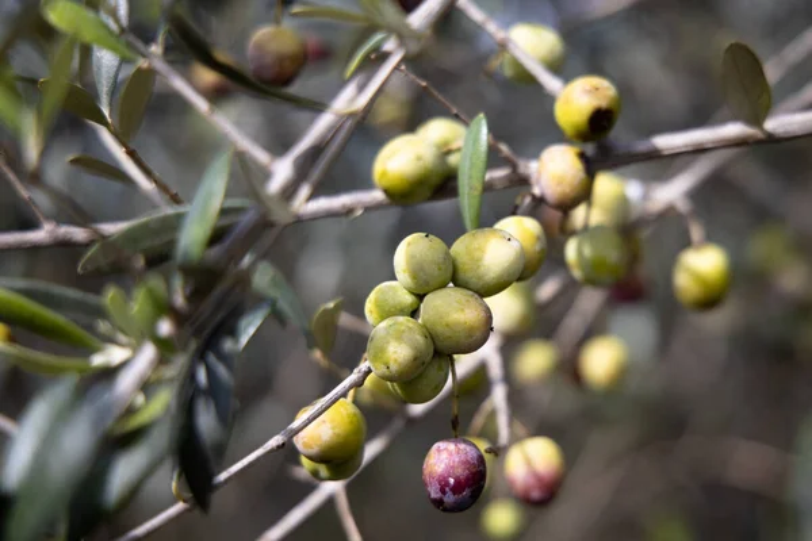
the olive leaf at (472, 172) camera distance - 11.3 inches
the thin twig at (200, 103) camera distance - 13.2 inches
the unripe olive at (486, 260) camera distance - 10.5 inches
